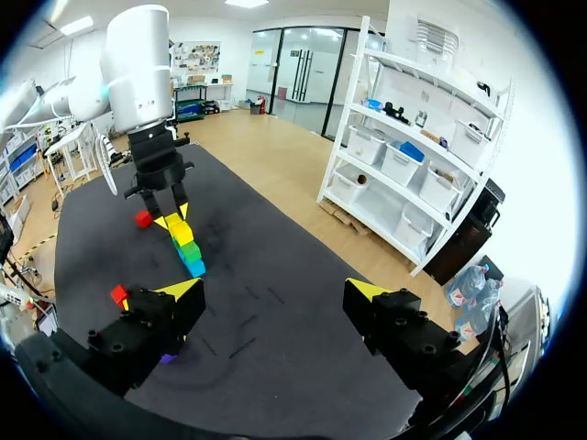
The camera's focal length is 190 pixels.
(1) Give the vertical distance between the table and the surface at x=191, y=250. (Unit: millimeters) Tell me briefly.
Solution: It's 58 mm up.
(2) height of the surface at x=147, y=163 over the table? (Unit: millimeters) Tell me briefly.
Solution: Its height is 229 mm.
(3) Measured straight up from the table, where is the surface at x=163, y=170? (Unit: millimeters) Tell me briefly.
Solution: Its height is 229 mm.
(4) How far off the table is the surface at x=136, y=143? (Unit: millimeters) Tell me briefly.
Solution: Its height is 259 mm.
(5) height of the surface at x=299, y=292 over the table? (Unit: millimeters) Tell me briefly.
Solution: It's 0 mm up.
